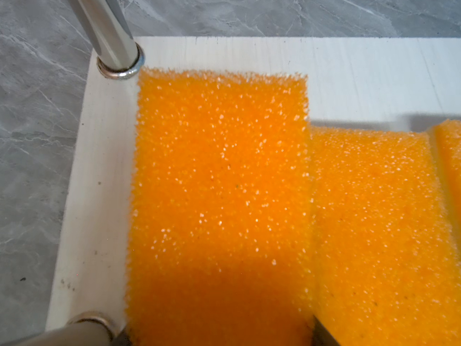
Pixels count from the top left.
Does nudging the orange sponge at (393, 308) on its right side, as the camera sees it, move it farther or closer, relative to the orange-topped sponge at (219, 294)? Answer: Closer.
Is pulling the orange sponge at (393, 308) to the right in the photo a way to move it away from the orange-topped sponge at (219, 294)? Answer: Yes.
